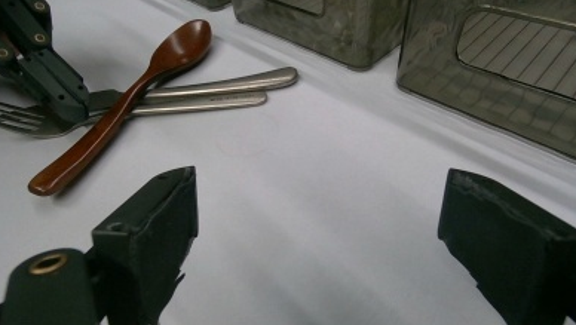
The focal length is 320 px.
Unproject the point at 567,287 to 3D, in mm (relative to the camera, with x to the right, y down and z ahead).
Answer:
(54, 24, 62)

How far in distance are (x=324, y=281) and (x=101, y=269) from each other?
9.3 centimetres

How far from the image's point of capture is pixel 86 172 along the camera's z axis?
0.622ft

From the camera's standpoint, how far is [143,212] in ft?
0.219

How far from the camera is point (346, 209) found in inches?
6.08

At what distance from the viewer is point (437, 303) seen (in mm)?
123

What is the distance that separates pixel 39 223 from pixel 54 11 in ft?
1.071

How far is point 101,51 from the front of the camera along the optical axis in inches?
11.51

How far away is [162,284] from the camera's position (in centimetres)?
7.1

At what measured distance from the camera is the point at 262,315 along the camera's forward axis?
127mm

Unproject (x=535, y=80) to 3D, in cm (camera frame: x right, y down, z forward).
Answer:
(15.6, -5.2, 20.3)

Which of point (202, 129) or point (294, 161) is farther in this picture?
point (202, 129)

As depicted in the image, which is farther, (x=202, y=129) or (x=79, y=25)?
(x=79, y=25)

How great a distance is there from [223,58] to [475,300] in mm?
230

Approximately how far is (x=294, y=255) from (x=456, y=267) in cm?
6.6

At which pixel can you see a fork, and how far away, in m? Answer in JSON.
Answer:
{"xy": [6, 116], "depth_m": 0.228}

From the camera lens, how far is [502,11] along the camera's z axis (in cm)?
14.5

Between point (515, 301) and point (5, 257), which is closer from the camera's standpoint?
point (515, 301)
